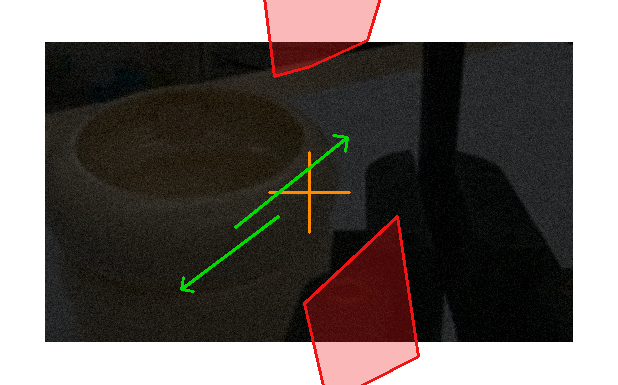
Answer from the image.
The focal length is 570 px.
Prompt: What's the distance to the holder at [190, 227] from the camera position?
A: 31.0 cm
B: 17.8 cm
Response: B

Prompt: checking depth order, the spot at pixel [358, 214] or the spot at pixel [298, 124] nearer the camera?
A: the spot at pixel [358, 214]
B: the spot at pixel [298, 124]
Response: B

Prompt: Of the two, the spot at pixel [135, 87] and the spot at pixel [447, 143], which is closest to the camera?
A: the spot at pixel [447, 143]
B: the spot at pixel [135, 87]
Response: A

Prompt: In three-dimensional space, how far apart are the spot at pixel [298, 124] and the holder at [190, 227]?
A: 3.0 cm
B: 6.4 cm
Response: B

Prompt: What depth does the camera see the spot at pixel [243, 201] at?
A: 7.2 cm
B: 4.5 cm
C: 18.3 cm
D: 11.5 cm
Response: C

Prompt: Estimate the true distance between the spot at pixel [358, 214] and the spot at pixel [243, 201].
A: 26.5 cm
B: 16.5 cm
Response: B

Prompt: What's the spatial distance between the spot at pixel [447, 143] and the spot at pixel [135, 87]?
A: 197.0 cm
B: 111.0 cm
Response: A

